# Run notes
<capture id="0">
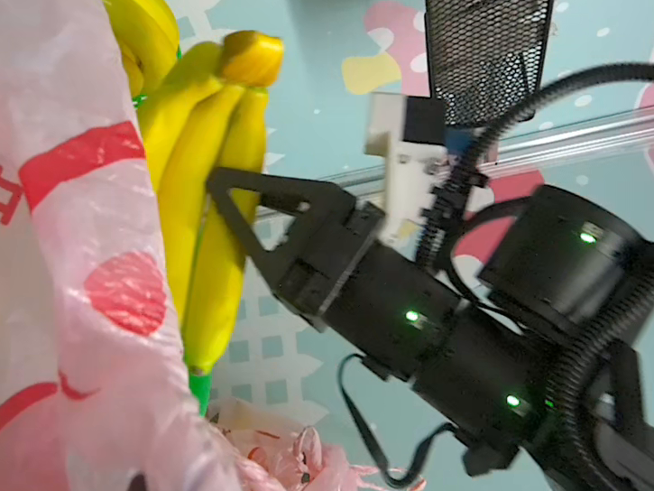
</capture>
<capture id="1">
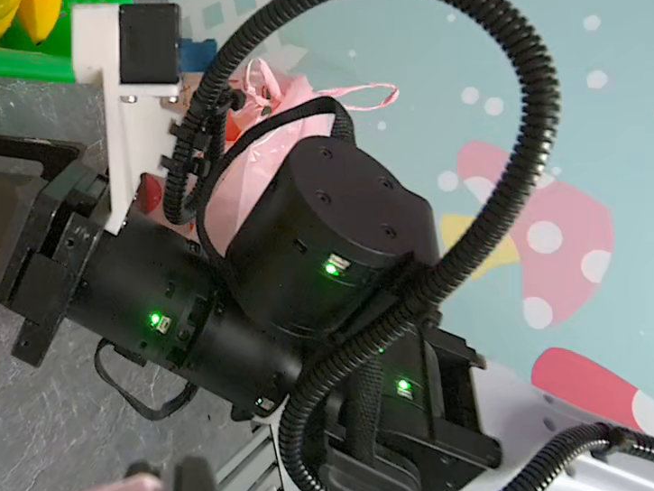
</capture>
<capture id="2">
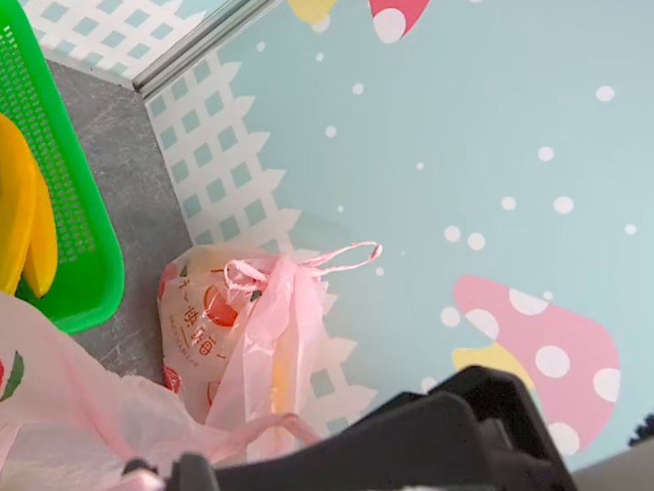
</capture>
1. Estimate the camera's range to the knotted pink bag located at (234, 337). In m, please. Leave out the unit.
0.651
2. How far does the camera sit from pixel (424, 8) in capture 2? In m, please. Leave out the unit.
0.826
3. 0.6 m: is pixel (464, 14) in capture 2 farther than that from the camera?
Yep
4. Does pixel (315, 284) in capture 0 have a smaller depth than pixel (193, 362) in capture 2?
Yep
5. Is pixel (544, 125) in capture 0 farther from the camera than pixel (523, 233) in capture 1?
Yep
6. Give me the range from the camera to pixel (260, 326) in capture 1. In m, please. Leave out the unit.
0.230
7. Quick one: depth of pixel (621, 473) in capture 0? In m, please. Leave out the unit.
0.323
